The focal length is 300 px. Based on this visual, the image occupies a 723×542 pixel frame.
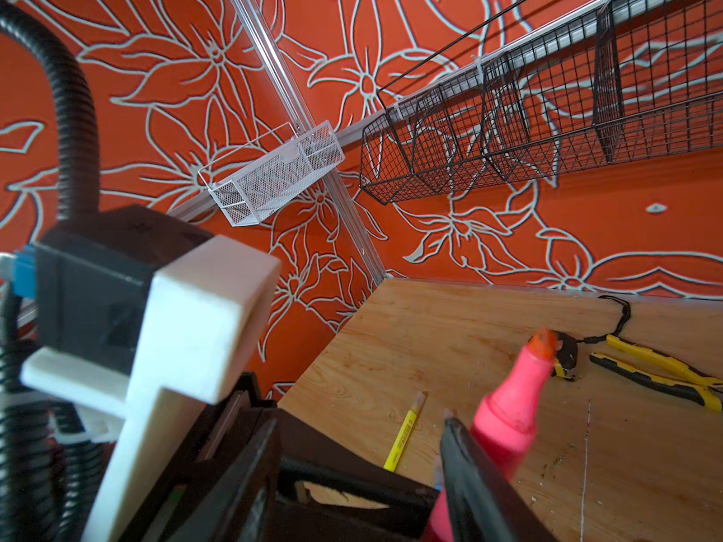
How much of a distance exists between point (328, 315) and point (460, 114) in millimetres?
562

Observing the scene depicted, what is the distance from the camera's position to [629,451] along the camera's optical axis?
1.134 ft

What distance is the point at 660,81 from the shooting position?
346 mm

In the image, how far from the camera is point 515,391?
8.8 centimetres

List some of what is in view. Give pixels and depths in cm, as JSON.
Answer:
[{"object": "yellow pen", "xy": [403, 434], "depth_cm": 47.9}]

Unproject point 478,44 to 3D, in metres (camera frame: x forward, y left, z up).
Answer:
(0.435, -0.172, 0.311)

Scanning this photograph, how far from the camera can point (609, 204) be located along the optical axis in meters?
0.458

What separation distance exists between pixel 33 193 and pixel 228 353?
2.107 feet

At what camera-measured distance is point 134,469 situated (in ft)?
0.255

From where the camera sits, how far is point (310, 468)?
0.112 meters

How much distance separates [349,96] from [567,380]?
24.47 inches

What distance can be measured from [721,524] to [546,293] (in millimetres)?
346

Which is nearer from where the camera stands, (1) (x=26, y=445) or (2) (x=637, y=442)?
(1) (x=26, y=445)

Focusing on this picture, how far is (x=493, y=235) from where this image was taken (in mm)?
621

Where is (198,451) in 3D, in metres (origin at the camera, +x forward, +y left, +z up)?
(0.115, 0.061, -0.063)

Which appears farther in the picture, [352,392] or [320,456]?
[352,392]

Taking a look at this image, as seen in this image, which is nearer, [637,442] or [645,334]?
[637,442]

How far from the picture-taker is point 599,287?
541 mm
